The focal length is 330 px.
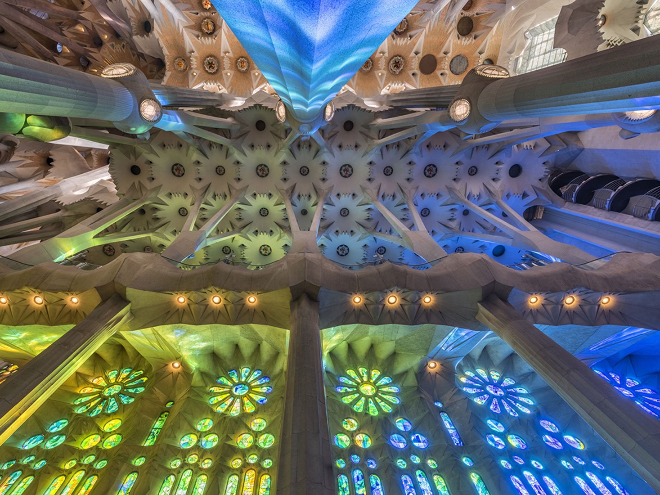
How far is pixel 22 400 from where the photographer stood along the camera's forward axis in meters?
5.44

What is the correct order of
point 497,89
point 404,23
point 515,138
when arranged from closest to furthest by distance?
point 497,89, point 515,138, point 404,23

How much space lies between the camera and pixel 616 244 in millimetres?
13162

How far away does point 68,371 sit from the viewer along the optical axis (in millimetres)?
6267

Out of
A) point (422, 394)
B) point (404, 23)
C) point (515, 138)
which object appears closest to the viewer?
point (422, 394)

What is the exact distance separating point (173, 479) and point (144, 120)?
29.8 ft

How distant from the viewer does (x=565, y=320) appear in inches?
339

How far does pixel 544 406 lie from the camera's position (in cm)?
993

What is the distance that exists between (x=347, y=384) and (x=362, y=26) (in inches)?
369

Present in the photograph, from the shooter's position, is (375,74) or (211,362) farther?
(375,74)

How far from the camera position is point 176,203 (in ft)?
48.6

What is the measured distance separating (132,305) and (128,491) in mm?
4289

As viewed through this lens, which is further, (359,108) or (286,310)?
(359,108)

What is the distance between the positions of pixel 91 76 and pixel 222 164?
25.6 ft

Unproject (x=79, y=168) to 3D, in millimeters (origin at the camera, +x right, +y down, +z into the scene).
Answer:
(-13783, -4324, 17912)

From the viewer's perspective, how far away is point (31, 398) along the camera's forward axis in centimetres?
555

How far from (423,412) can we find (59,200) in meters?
17.9

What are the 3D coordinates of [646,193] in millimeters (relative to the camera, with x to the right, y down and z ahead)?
(12210, -2077, 12829)

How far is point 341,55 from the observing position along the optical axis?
160 inches

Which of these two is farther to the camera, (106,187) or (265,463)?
(106,187)

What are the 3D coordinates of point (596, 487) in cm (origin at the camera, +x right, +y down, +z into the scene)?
(642, 579, 799)

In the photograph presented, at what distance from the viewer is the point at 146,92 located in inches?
337

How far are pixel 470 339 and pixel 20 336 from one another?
12874mm
